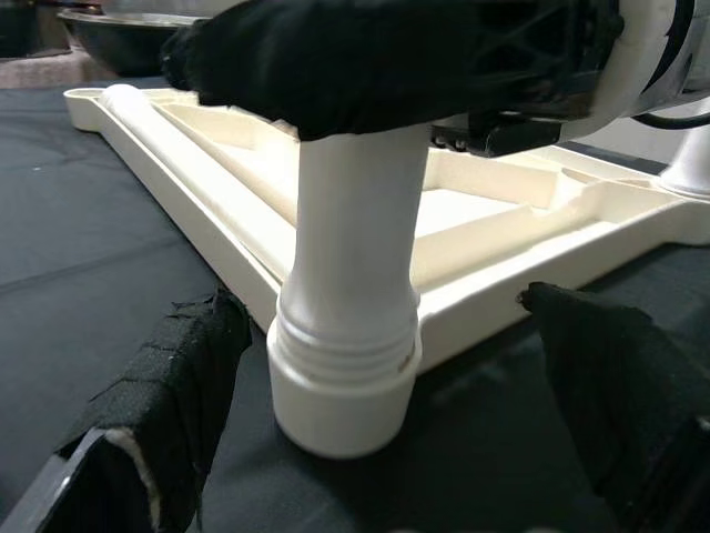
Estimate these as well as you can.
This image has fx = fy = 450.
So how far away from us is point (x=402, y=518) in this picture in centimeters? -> 14.5 centimeters
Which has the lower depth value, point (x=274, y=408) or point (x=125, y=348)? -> Point (x=274, y=408)
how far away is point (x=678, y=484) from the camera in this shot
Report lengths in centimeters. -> 6.0 centimeters
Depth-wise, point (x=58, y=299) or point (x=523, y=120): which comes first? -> Point (x=523, y=120)
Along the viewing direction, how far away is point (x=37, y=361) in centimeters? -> 19.4 centimeters
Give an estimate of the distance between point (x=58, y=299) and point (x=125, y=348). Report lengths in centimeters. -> 6.1 centimeters
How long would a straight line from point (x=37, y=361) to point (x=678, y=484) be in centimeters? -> 22.6 centimeters
